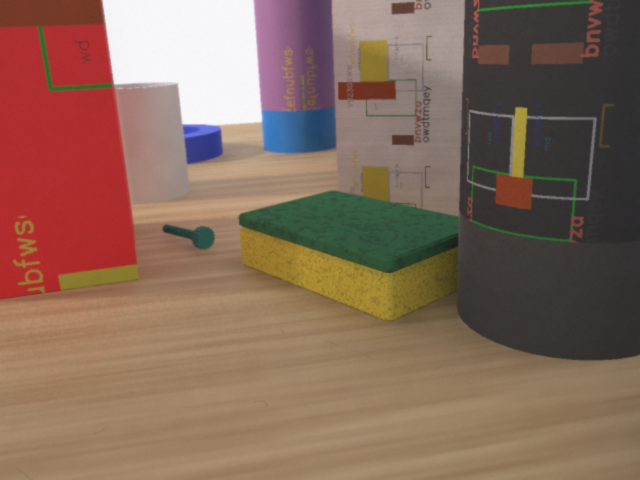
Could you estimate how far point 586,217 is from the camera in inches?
7.37

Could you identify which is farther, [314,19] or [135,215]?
[314,19]

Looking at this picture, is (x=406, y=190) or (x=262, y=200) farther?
(x=262, y=200)

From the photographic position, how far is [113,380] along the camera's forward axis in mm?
202

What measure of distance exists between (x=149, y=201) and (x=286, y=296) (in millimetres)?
202

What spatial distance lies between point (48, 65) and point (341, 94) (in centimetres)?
16.4

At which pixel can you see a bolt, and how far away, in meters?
(197, 236), 0.321 meters

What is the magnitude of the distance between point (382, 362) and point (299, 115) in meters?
0.413

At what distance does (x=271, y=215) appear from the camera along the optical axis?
0.287 m

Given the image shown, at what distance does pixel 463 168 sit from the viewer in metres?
0.220

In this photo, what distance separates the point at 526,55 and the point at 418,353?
0.329 feet

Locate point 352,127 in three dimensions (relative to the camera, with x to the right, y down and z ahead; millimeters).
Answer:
(19, -66, 364)

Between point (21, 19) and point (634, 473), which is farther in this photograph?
point (21, 19)

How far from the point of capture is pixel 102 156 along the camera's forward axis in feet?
0.878

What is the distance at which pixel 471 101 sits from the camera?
206mm

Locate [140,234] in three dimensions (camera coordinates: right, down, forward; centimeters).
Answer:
(-10.3, -0.3, 35.9)

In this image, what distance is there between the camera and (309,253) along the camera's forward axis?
258 millimetres

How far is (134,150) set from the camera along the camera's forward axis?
416 millimetres
